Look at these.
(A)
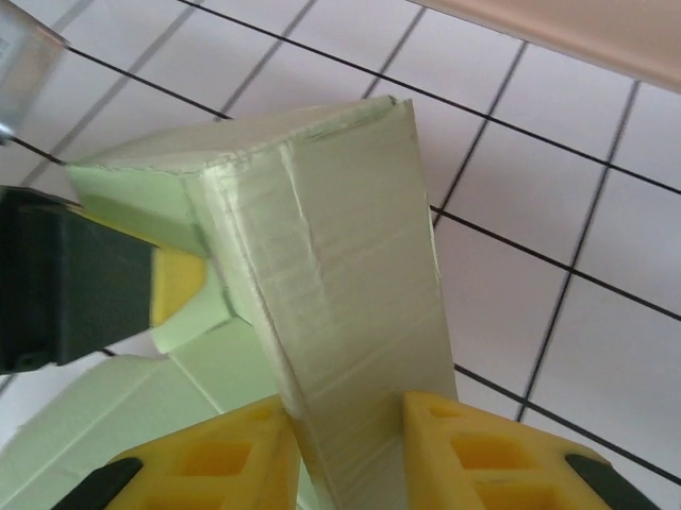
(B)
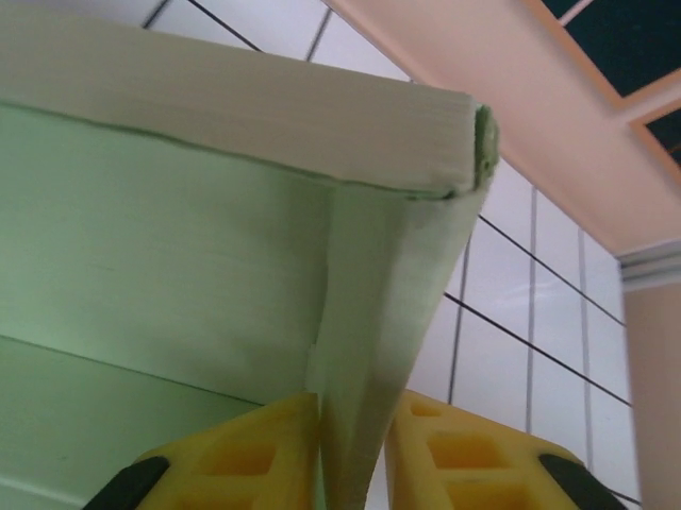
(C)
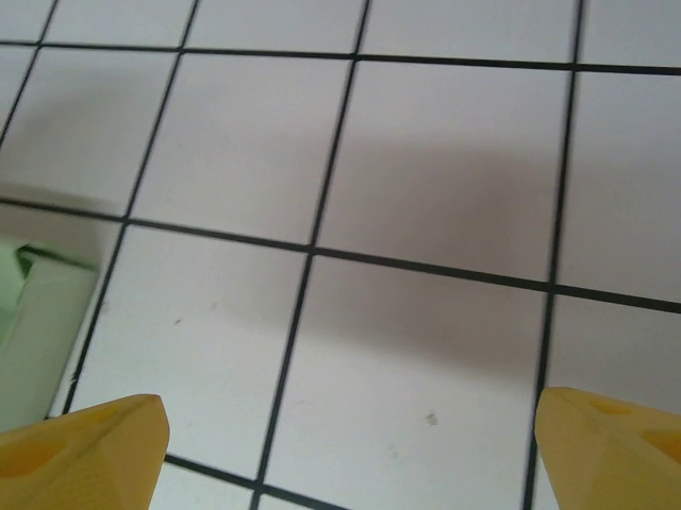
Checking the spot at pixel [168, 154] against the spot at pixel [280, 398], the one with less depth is the spot at pixel [280, 398].
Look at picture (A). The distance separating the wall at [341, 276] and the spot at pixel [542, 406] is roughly 24.1 centimeters.
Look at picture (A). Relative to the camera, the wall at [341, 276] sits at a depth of 7.6 centimeters.
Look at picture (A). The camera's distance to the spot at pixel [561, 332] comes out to 27.8 centimeters.
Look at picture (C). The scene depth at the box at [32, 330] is 18.8 centimeters.
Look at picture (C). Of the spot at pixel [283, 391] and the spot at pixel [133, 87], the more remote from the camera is the spot at pixel [133, 87].
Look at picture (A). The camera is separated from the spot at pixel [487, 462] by 7.0 centimeters.
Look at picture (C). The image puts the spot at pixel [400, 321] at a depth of 17.3 centimeters.
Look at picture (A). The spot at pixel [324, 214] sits 7.1 centimeters from the camera.
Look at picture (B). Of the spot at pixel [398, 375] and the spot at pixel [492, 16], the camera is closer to the spot at pixel [398, 375].
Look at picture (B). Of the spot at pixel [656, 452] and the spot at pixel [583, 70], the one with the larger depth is the spot at pixel [656, 452].
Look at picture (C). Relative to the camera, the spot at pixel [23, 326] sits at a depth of 18.4 centimeters.
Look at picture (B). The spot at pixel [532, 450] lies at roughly 6.4 centimeters from the camera.
